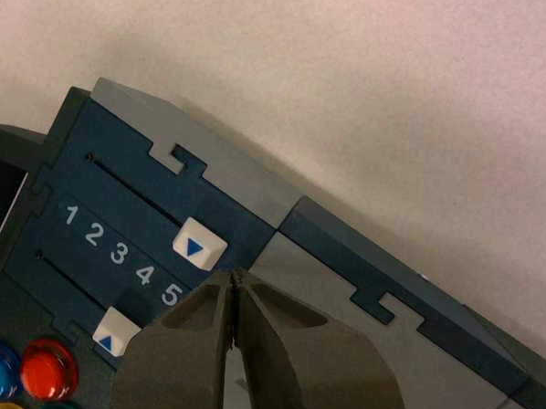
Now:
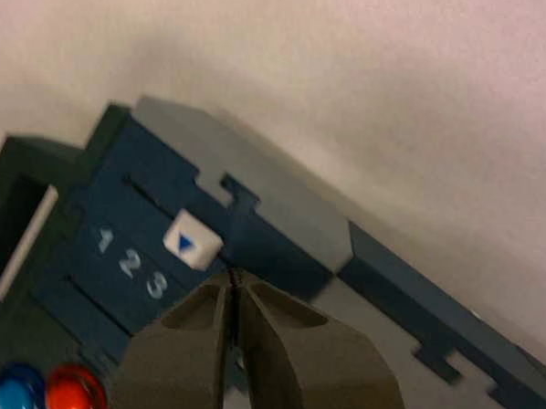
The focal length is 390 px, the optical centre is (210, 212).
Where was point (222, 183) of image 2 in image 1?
[172, 152]
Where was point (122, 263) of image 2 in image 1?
[87, 234]
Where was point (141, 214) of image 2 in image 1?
[103, 188]
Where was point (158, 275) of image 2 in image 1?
[120, 243]
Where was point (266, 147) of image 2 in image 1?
[228, 133]
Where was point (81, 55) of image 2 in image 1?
[55, 56]
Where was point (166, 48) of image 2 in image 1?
[133, 46]
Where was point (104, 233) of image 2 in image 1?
[71, 207]
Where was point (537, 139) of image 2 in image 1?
[470, 112]
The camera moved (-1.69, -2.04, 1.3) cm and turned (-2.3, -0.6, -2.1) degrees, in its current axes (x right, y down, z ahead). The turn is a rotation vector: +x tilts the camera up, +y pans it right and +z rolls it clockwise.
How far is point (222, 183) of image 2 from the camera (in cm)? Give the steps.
Same point in image 1: (172, 152)
Lens distortion: small
With the camera's turn undone = (172, 152) rotated by (2.3, 0.6, 2.1) degrees = (178, 135)
Parallax in y = 135 - 183 = -48 px
Pixels from centre = 135 - 212 = -77 px
Depth = (focal length × move down - pixels from centre × move ahead) / parallax = (390 × (-2.04) - (-77) × 1.3) / (-48) = (-795.6 - (-100.1)) / (-48) = -695.5 / (-48) = 14.5 cm
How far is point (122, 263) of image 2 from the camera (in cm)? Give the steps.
Same point in image 1: (87, 234)
Lens distortion: small
With the camera's turn undone = (87, 234) rotated by (2.3, 0.6, 2.1) degrees = (91, 214)
Parallax in y = 214 - 263 = -49 px
Pixels from centre = 214 - 212 = 2 px
Depth = (focal length × move down - pixels from centre × move ahead) / parallax = (390 × (-2.04) - 2 × 1.3) / (-49) = (-795.6 - 2.6) / (-49) = -798.2 / (-49) = 16.3 cm
